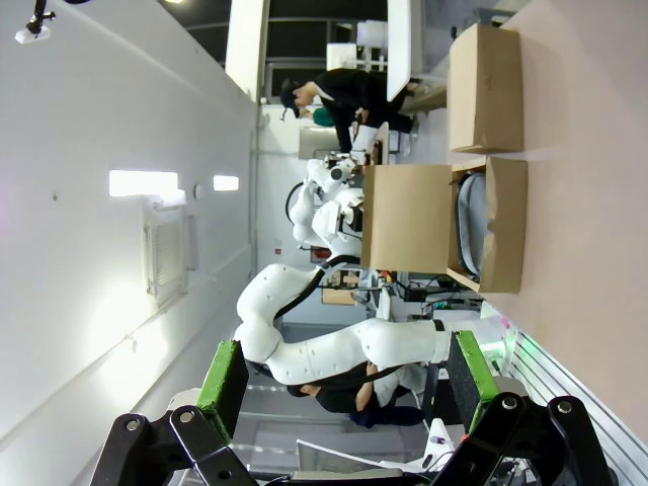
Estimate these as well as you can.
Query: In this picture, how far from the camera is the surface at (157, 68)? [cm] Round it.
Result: About 242 centimetres.
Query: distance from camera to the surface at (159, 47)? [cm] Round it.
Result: About 236 centimetres.
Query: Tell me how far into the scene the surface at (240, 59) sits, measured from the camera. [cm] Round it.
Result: About 514 centimetres.
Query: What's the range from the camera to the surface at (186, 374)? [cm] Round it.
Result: About 334 centimetres.
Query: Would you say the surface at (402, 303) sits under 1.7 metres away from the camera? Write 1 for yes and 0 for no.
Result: 0
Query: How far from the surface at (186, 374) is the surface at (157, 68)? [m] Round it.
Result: About 2.78 metres.
